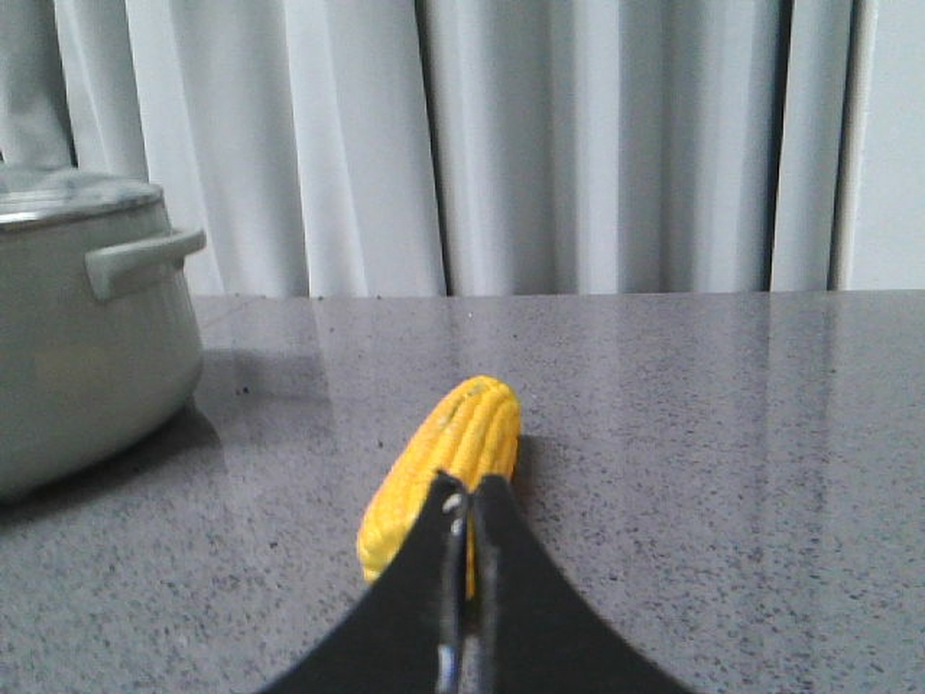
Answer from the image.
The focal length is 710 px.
Measured against the claw, the pot at (101, 347) lies left.
The distance between the lens and the bright yellow corn cob at (467, 440) is 295 millimetres.
Depth-wise, along the approach, the pot at (101, 347) lies in front of the fingers by 247 millimetres.
